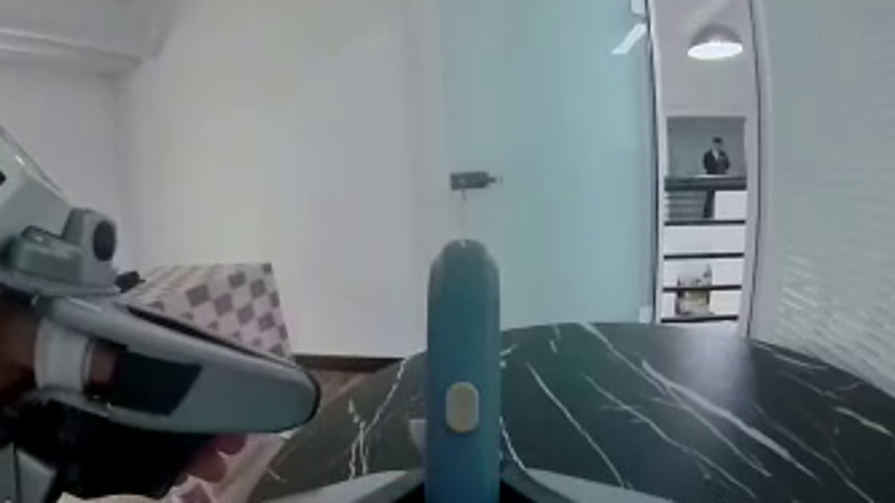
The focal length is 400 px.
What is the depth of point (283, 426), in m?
0.144
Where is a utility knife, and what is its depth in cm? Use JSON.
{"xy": [463, 377], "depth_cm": 8.3}
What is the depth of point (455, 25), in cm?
167.8
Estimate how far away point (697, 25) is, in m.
3.175
